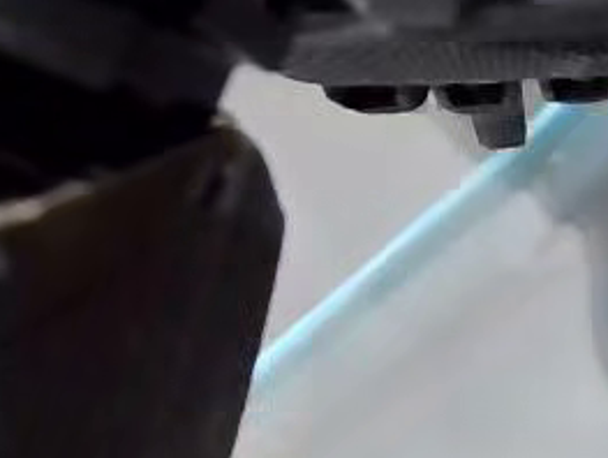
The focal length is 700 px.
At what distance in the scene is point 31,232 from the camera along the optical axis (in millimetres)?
46

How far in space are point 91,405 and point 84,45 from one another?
0.025 metres

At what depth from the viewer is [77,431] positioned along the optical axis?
0.178 feet

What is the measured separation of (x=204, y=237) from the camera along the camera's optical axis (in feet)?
0.200

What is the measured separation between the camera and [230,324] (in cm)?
6.8

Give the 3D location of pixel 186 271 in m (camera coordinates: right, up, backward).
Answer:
(-0.009, -0.004, -0.060)

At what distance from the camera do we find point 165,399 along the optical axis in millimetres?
63

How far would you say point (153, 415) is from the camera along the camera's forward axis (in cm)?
6.2

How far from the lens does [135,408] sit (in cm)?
5.9

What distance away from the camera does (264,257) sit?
71mm

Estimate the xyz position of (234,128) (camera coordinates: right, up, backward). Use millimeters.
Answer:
(-5, 8, -63)

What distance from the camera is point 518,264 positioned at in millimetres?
723

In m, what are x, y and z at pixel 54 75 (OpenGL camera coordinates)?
(-0.017, 0.011, -0.055)
